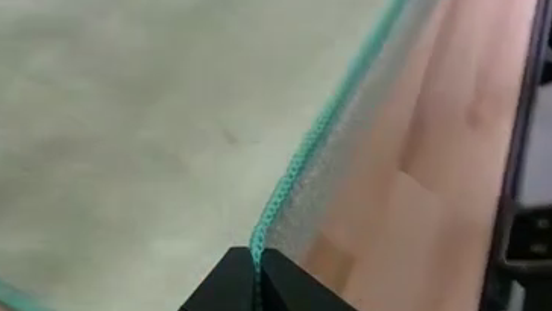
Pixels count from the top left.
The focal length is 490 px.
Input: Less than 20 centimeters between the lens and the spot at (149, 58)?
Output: No.
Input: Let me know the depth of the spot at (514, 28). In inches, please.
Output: 17.9 inches.
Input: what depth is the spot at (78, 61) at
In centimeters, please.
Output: 21.6 centimeters.
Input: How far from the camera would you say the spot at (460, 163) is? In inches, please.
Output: 14.1 inches.
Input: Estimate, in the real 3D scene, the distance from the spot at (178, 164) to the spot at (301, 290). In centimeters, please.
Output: 16.0 centimeters.
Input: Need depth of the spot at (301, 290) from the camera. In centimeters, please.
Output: 8.1 centimeters.
